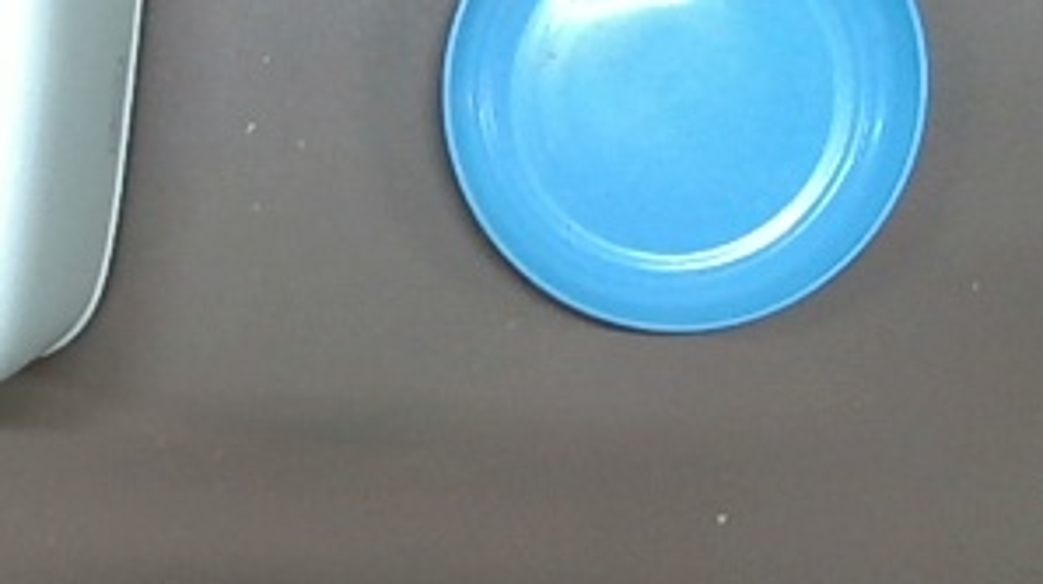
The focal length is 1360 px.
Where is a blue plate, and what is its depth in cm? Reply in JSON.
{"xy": [684, 85], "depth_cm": 56.6}
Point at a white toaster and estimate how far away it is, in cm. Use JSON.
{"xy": [15, 71], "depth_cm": 42.3}
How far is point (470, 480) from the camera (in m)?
0.600
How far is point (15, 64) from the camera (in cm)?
42.2
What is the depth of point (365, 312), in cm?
59.0
